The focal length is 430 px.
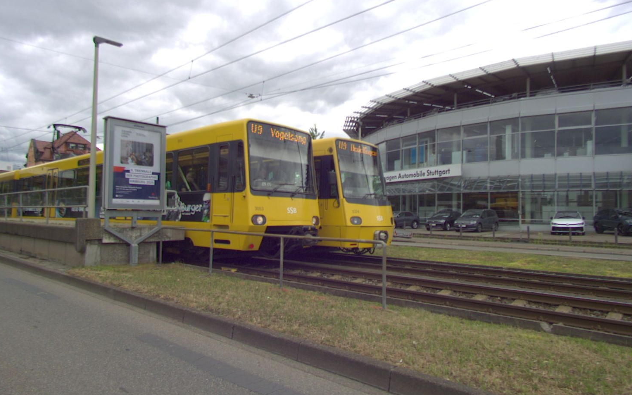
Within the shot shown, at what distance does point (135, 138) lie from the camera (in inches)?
379

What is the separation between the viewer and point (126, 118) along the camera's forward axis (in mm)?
9374

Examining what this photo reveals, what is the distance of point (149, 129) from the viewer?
991cm

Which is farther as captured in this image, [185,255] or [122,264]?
[185,255]

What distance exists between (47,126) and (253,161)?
14308 mm

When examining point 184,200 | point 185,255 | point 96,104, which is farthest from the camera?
point 185,255

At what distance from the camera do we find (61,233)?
9554 mm

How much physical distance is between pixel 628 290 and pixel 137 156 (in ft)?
35.6

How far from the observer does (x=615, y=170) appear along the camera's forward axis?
3077 cm

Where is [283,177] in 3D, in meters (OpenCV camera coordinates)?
(-0.95, -0.56, 12.10)

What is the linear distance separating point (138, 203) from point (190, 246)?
204cm

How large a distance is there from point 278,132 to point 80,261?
538 centimetres

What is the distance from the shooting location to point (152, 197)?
9.90 meters

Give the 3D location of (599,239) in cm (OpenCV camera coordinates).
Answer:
(1564, 227, 2471)

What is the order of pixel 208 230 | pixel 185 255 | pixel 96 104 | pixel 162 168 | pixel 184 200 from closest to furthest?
pixel 208 230
pixel 96 104
pixel 162 168
pixel 184 200
pixel 185 255

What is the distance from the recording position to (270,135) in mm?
10614

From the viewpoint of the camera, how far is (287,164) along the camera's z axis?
12.1 meters

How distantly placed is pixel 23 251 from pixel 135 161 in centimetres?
534

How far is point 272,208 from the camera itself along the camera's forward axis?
10101 mm

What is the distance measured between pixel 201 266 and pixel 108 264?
2528 millimetres

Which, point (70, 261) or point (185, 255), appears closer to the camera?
point (70, 261)

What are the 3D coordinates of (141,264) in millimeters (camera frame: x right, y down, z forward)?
(-4042, 1494, 9758)
